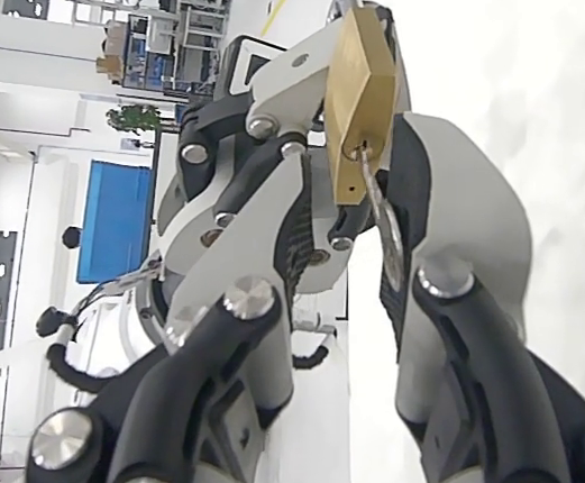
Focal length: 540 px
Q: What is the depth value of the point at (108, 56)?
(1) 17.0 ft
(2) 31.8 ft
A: 1
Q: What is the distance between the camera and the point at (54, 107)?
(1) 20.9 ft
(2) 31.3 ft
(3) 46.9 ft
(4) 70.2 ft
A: 1
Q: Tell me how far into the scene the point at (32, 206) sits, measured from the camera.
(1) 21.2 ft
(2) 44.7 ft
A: 1
